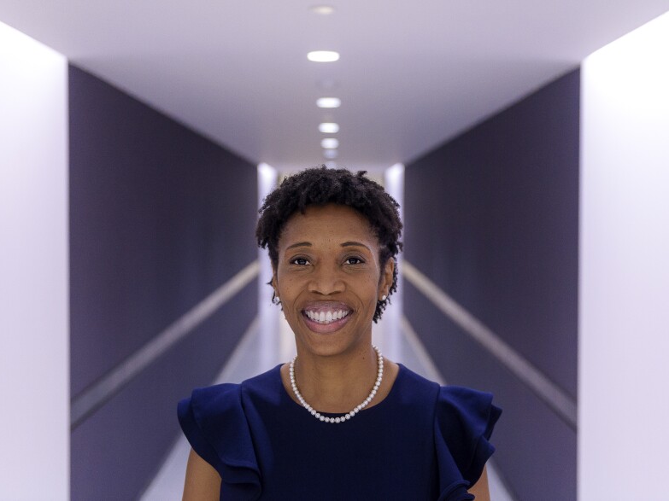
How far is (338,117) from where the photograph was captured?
6473 millimetres

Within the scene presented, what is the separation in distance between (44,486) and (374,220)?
118 inches

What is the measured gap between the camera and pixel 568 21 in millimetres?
3262

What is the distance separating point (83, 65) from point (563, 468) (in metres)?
3.49

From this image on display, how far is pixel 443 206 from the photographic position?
347 inches

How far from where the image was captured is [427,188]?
10.1 m

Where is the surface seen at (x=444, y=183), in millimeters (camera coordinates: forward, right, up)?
(8676, 1252, 767)

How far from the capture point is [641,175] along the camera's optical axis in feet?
11.6

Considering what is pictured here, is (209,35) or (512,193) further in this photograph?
(512,193)

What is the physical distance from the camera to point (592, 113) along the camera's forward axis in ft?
13.0

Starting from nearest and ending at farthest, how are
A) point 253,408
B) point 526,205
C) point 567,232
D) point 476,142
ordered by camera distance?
point 253,408
point 567,232
point 526,205
point 476,142

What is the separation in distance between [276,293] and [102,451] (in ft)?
10.9

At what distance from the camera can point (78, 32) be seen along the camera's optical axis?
3423 mm

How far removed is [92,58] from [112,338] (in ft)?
5.59

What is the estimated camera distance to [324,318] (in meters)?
1.47

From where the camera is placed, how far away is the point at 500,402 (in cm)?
591

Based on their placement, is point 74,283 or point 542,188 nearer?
point 74,283

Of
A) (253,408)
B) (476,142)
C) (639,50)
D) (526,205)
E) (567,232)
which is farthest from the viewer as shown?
(476,142)

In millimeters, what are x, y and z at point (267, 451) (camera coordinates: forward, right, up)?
(1511, -134, -398)

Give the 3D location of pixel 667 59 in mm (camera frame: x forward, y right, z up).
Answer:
(3234, 1407, 808)

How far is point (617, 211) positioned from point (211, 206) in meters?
5.30

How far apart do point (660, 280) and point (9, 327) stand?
3.02m

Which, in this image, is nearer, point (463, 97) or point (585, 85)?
point (585, 85)
